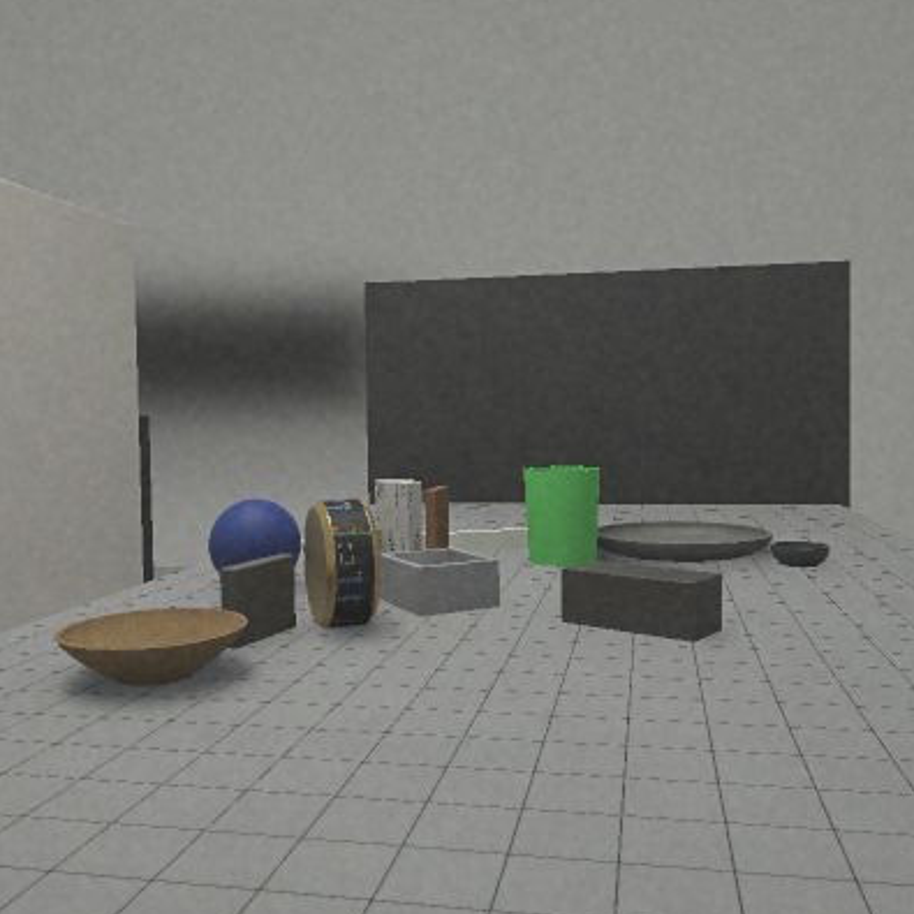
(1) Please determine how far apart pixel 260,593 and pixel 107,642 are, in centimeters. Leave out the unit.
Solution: 9.8
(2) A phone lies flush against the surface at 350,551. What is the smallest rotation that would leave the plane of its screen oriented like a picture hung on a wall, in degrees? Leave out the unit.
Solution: 18
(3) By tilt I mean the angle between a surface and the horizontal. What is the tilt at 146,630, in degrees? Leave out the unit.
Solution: 43
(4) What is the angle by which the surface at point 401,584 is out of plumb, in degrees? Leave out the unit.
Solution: 0
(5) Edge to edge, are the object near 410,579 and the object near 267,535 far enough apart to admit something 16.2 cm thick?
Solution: No.
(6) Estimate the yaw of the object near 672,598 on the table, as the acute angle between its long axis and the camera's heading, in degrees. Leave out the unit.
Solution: 50
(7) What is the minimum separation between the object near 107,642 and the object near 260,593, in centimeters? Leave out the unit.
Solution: 1.6
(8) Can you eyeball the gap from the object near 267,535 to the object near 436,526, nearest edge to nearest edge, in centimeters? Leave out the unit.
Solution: 13.4
